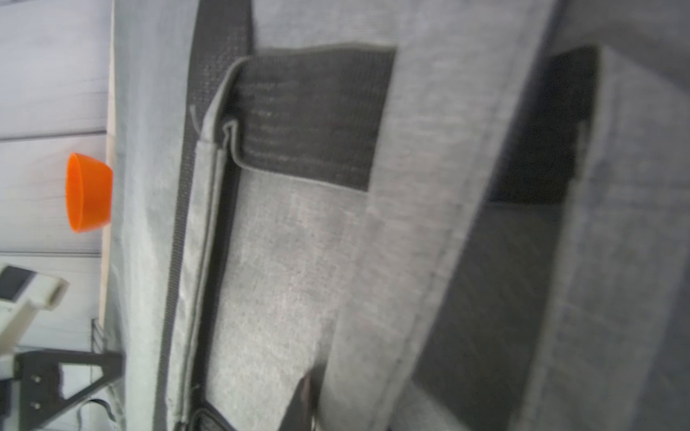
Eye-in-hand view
Next: the point at (x=28, y=193) or the point at (x=102, y=261), which is closer to the camera? the point at (x=28, y=193)
What distance is the point at (x=271, y=285) from the camera at in centimetres? 9.9 centimeters
What's the z-distance of the point at (x=607, y=61) from the camera in centimetres? 5.1 centimeters
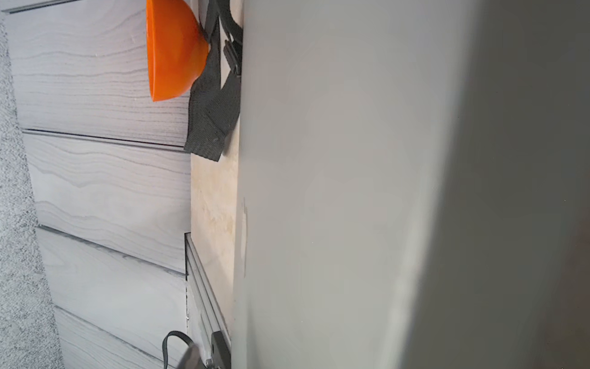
Next: the point at (x=139, y=6) or the point at (x=180, y=270), which is closer to the camera? the point at (x=139, y=6)
What distance is the point at (x=85, y=31) from the camera at in centimetres? 35.7 centimeters
What's the z-distance of the point at (x=145, y=179) from the camera in centimetres? 43.9 centimeters
